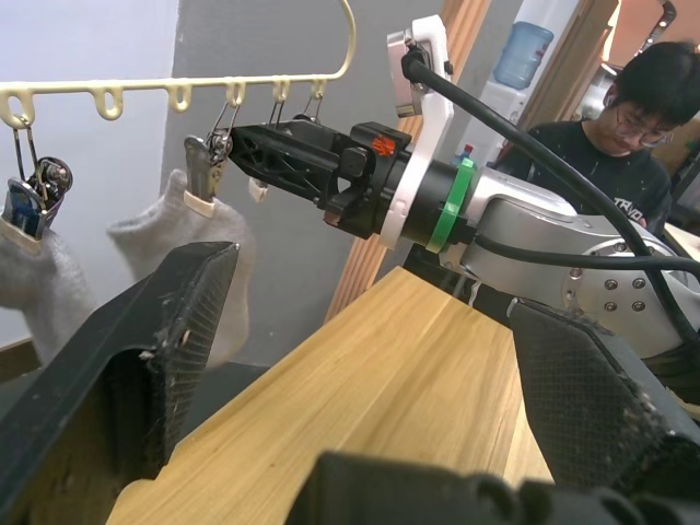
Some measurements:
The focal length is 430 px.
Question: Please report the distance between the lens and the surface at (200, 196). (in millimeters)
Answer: Approximately 218 mm.

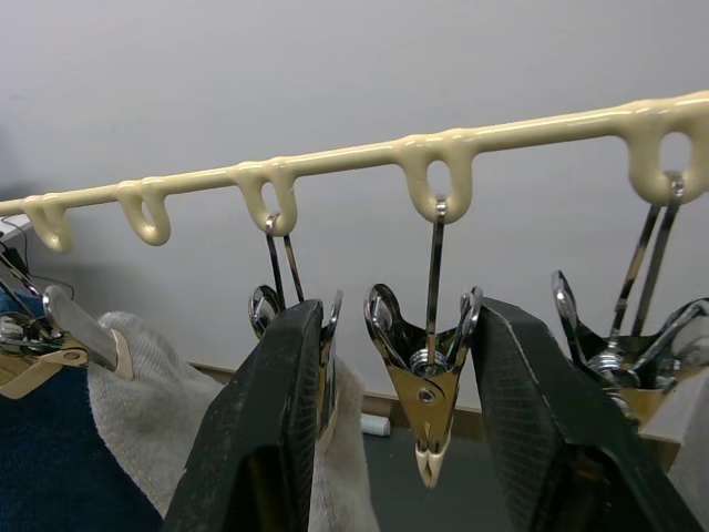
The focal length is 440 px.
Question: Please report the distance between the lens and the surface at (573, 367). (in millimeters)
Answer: Approximately 71 mm.

